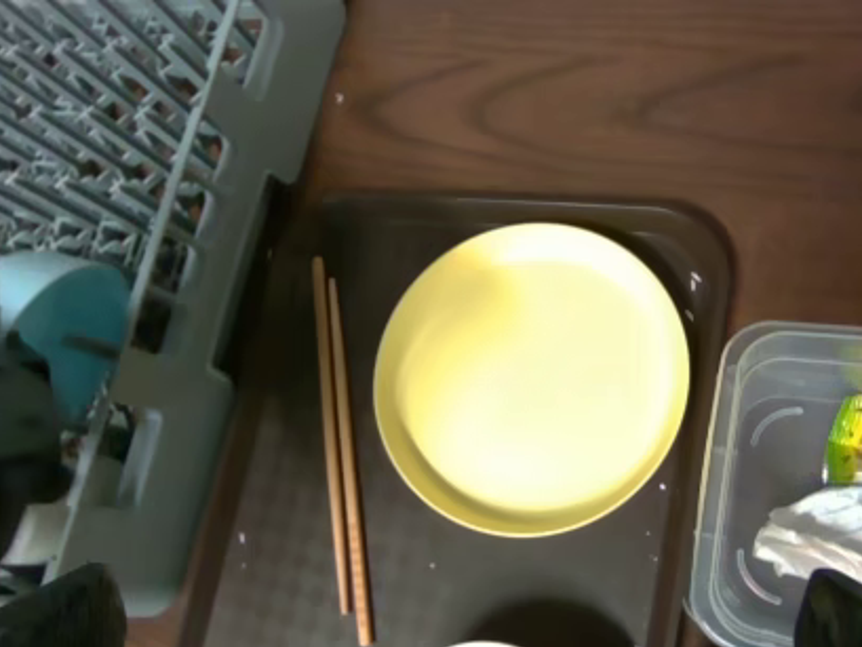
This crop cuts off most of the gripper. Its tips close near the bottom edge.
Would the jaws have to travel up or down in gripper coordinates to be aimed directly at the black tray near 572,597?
down
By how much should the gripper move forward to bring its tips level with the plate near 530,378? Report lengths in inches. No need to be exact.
around 12 inches
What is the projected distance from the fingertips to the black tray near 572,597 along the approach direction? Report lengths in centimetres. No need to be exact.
around 22 centimetres
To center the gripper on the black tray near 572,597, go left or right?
right
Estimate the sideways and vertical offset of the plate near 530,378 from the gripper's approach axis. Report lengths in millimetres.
45 millimetres right and 102 millimetres down
